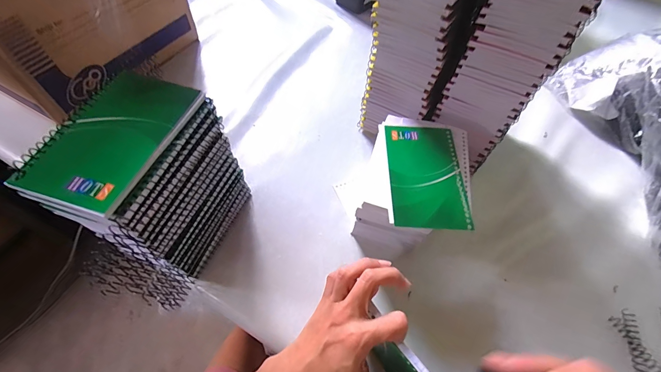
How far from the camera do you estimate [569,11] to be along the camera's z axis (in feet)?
0.938

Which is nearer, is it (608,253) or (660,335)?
(660,335)

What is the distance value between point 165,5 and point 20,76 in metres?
0.223

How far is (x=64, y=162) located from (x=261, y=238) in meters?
0.216

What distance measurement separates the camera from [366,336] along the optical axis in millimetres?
261

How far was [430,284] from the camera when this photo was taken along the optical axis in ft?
1.246

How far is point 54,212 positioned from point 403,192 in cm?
31.0

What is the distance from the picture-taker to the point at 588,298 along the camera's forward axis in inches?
14.56

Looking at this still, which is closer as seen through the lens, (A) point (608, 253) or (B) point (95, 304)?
(A) point (608, 253)

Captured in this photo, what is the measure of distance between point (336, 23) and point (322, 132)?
0.921 ft

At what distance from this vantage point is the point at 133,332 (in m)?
1.051

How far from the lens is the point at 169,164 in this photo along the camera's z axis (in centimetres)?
25.4

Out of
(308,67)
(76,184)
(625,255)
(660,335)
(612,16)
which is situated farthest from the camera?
(612,16)

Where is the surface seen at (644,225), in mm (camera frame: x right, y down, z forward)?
(418, 53, 420)

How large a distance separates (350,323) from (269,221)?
0.608 feet

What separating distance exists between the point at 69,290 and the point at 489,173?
1.317 metres

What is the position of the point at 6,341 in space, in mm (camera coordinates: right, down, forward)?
(-1016, 489, 990)

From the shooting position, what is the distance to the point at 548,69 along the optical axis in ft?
1.072

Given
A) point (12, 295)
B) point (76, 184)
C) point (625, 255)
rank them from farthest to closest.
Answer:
point (12, 295) → point (625, 255) → point (76, 184)

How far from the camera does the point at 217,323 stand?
1.055 metres

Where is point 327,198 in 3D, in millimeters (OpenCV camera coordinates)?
(-4, 17, 435)

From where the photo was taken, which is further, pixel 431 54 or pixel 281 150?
pixel 281 150

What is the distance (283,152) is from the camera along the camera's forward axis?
473mm
